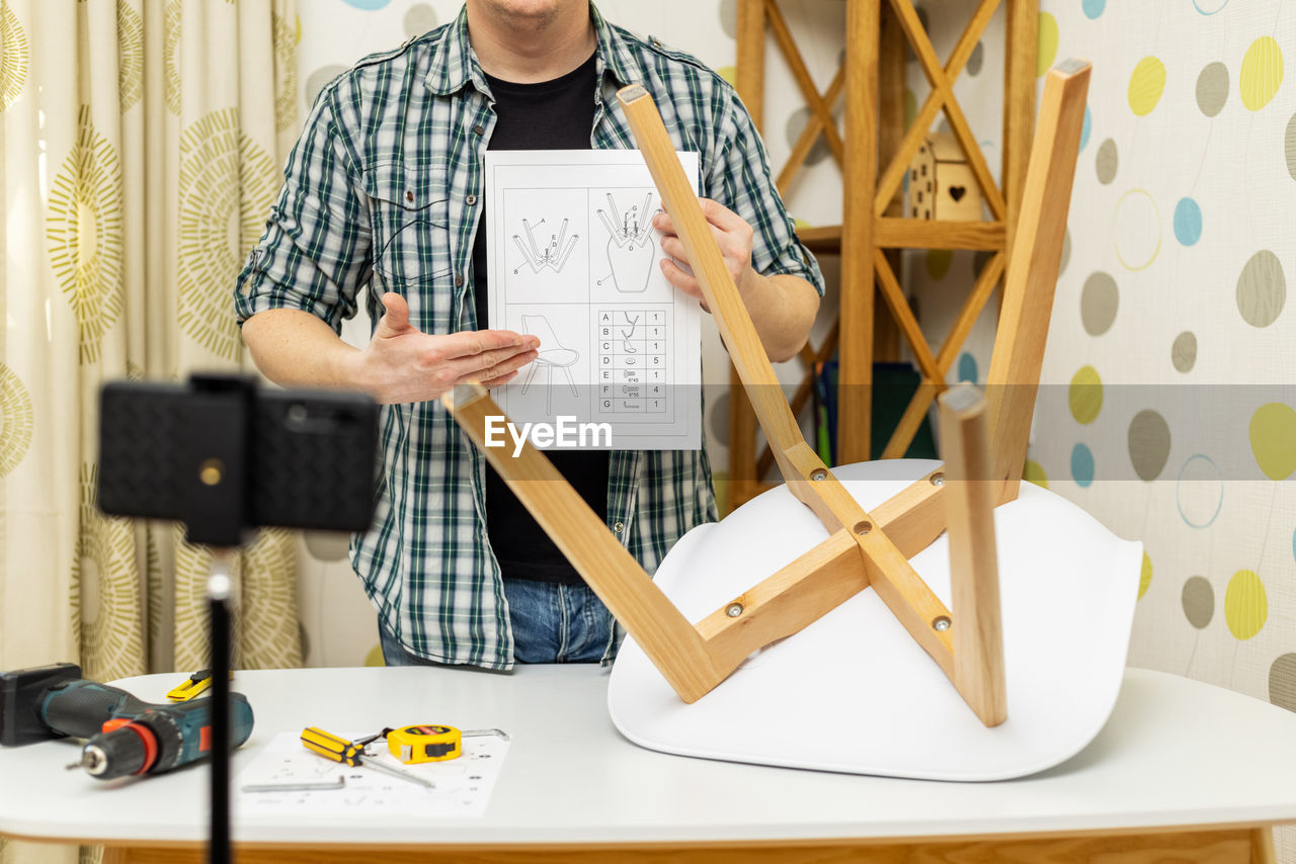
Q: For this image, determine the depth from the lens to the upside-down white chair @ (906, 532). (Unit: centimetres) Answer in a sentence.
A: In camera coordinates, the upside-down white chair @ (906, 532) has a depth of 128.6 centimetres.
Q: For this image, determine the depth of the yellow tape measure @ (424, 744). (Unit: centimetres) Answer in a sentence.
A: In camera coordinates, the yellow tape measure @ (424, 744) has a depth of 122.2 centimetres.
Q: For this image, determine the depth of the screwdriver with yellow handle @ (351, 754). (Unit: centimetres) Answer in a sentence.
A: In camera coordinates, the screwdriver with yellow handle @ (351, 754) has a depth of 121.9 centimetres.
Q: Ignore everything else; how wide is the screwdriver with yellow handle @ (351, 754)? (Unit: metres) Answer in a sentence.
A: Edge to edge, the screwdriver with yellow handle @ (351, 754) spans 0.024 metres.
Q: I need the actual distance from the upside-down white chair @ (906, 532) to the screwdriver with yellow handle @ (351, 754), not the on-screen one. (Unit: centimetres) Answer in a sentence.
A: Between the upside-down white chair @ (906, 532) and the screwdriver with yellow handle @ (351, 754), the distance is 53.4 centimetres.
